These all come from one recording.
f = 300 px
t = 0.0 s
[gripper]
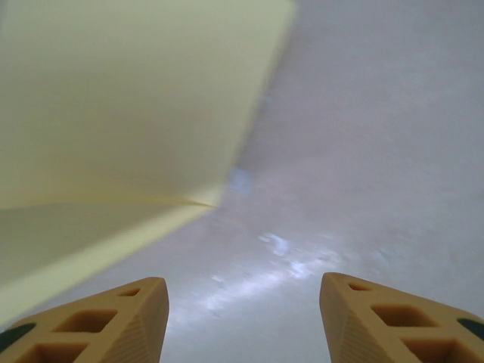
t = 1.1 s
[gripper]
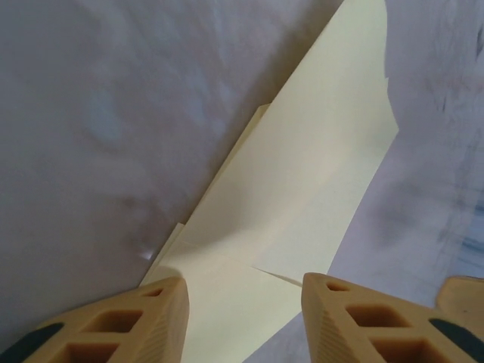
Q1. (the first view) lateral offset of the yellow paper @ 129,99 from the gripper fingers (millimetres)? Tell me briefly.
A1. 51 mm left.

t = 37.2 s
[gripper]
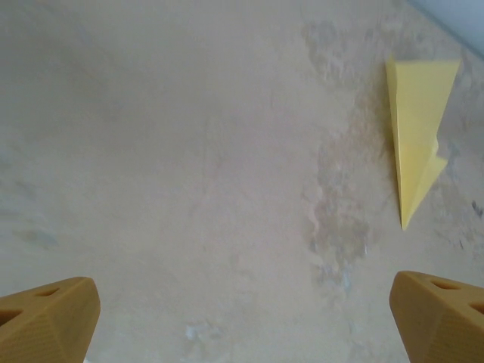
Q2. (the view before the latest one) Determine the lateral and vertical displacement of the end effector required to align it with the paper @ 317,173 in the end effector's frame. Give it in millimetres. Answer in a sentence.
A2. Move the gripper 34 mm right and 17 mm up.

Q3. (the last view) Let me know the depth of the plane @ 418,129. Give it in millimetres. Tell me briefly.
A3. Depth: 336 mm.

